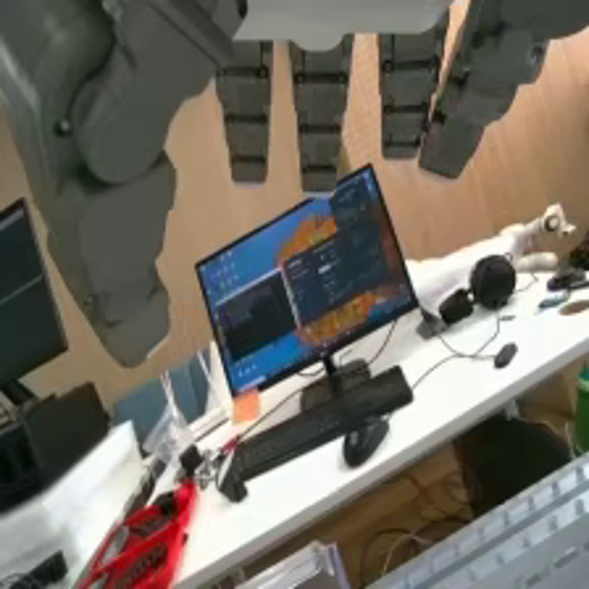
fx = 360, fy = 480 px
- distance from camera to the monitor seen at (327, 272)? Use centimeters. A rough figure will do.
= 98
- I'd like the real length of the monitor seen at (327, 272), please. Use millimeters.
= 539
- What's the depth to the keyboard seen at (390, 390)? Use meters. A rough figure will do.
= 0.78
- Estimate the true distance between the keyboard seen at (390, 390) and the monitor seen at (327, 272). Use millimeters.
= 310
